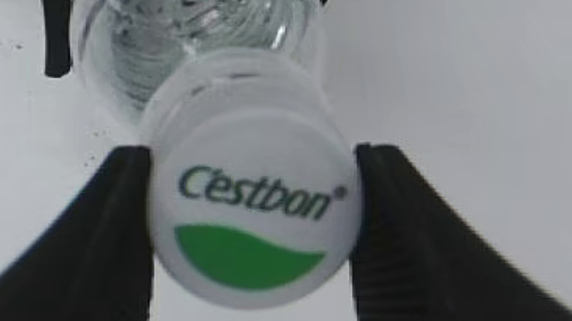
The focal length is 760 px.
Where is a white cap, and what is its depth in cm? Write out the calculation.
Pixel: (254, 186)
Endpoints: (152, 185), (357, 170)
Size in the image = sqrt((357 - 152)^2 + (185 - 170)^2) = 206 px
Physical size ≈ 2.8 cm
Distance = focal length * physical size / size in the image = 760 * 2.8 / 206 = 10.3 cm
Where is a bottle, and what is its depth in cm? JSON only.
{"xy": [195, 30], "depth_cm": 17.0}
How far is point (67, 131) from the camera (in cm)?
28.3
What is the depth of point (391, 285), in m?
0.10
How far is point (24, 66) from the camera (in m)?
0.27
